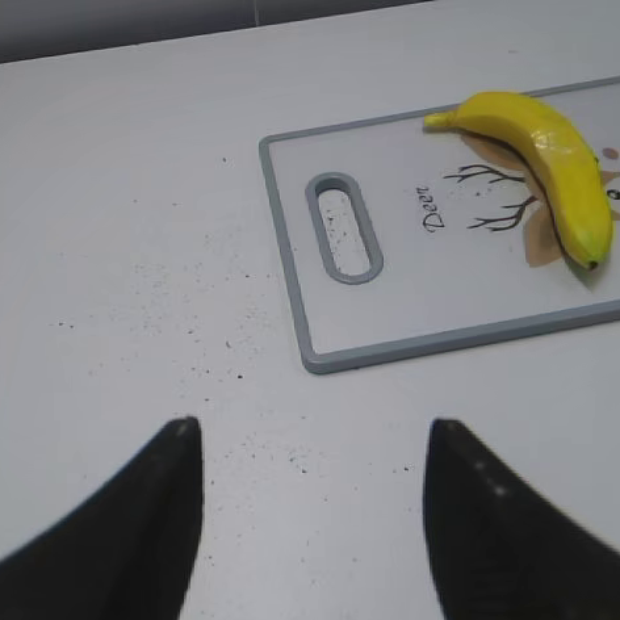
Distance from the end of the fingers to the grey-rimmed board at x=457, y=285, please. (in m) Format: JSON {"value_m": 0.317}
